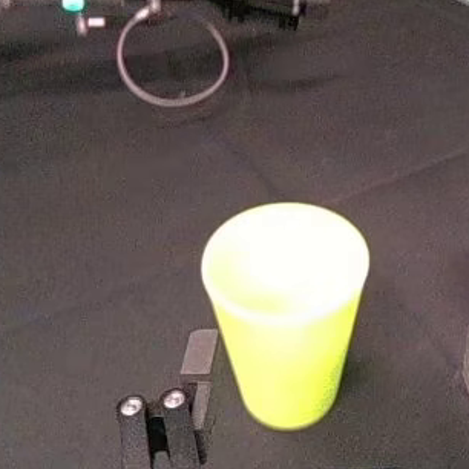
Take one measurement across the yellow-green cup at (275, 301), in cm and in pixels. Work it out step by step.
True size ≈ 9.4 cm
Opposite edges: (248, 412), (300, 204)
Apparent size = √((300 - 248)² + (412 - 204)²) = 214 px
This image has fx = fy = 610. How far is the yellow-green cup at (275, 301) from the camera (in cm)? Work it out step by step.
Depth = focal length · true size / apparent size = 610 · 9.4 / 214 = 26.8 cm
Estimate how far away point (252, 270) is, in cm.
25.7
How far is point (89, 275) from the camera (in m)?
0.34
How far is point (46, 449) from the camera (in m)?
0.25
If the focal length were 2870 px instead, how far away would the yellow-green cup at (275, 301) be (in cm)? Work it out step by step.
Depth = focal length · true size / apparent size = 2870 · 9.4 / 214 = 126.1 cm
